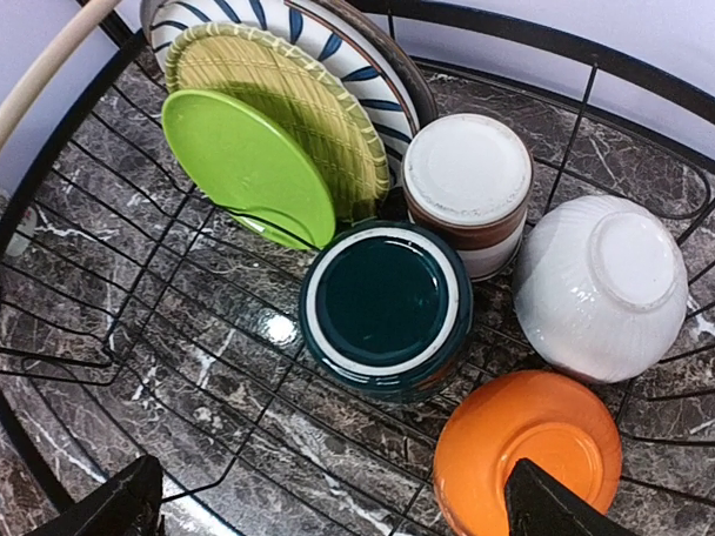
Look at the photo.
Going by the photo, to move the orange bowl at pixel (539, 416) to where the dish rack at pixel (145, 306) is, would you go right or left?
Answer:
left
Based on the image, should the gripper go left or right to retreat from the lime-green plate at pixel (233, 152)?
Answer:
right
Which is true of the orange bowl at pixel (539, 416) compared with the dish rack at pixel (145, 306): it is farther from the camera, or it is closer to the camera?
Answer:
closer
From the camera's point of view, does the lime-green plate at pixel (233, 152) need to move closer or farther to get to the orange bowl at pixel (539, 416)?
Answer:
closer
